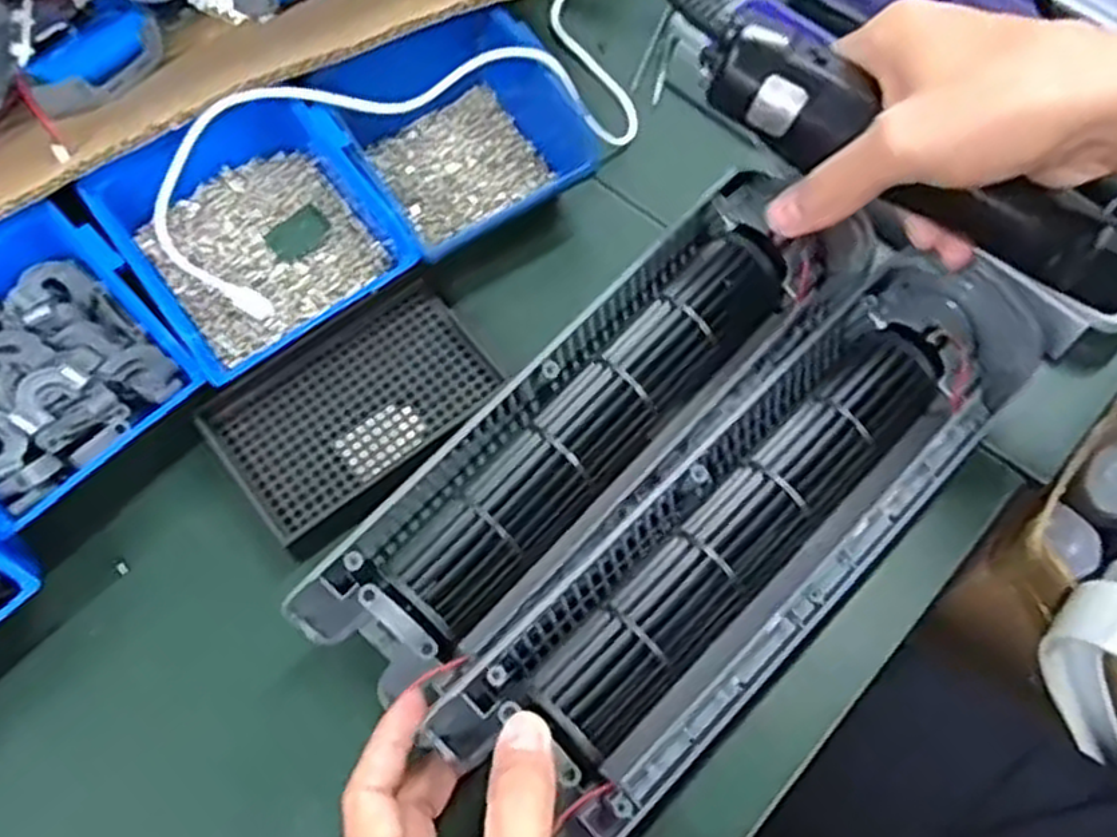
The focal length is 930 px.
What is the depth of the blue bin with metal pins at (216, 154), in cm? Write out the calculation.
Edge pixels: (167, 133), (301, 336)
Real span: about 12.3 cm
Apparent span = sqrt((301 - 167)^2 + (336 - 133)^2) = 243 px
Depth = focal length * real span / apparent span = 930 * 12.3 / 243 = 47.1 cm
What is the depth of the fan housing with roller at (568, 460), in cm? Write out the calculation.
Edge pixels: (378, 692), (872, 225)
Real span: about 31.4 cm
Apparent span = sqrt((872 - 378)^2 + (692 - 225)^2) = 680 px
Depth = focal length * real span / apparent span = 930 * 31.4 / 680 = 42.9 cm
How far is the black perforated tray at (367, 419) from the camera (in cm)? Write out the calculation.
Edge pixels: (243, 492), (462, 328)
Real span: about 13.6 cm
Apparent span = sqrt((462 - 243)^2 + (492 - 328)^2) = 274 px
Depth = focal length * real span / apparent span = 930 * 13.6 / 274 = 46.2 cm
